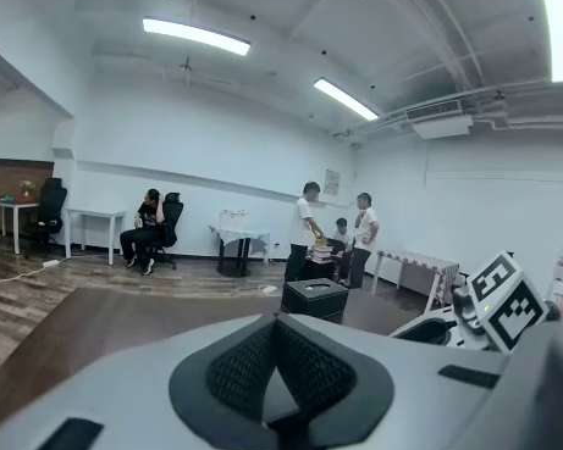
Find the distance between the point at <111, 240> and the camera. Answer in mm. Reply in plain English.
The point at <111, 240> is at a depth of 2195 mm.

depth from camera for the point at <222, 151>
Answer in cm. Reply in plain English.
Relative to the camera, the point at <222, 151> sits at a depth of 325.2 cm.

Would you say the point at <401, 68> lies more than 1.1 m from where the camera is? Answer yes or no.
yes

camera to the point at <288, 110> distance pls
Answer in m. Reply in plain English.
From the lens, the point at <288, 110> is about 3.540 m away.

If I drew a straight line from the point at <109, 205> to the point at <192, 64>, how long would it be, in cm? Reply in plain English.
distance from the point at <109, 205> to the point at <192, 64> is roughly 288.3 cm

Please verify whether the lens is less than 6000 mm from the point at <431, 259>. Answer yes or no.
yes

